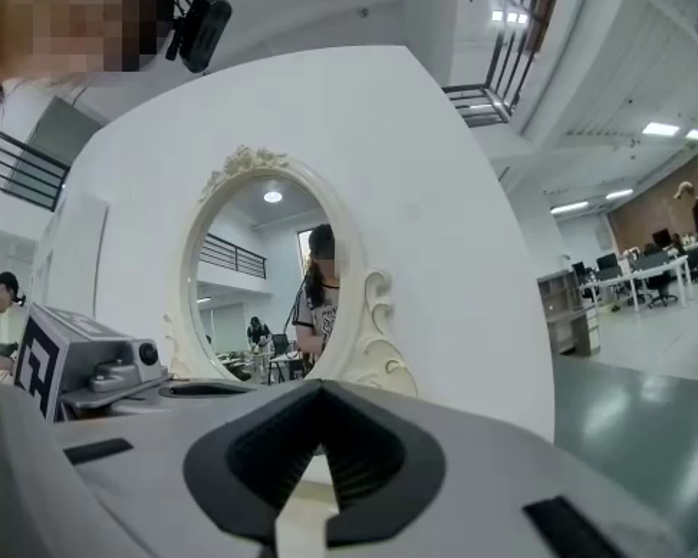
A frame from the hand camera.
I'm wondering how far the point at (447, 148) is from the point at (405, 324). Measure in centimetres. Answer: 43.5 centimetres
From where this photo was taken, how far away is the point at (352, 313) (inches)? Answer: 15.8 inches
